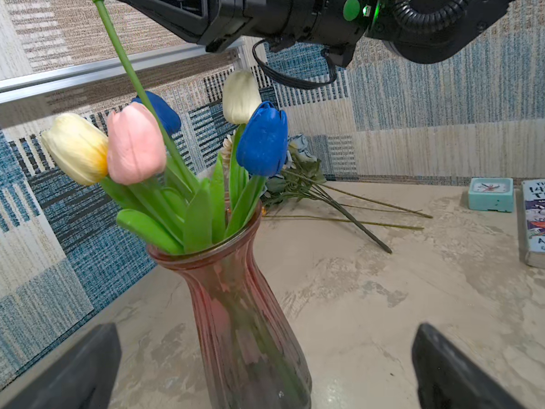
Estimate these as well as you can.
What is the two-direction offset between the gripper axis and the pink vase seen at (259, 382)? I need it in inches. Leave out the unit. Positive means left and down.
0.0, 7.4
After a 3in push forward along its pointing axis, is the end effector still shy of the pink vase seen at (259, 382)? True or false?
true
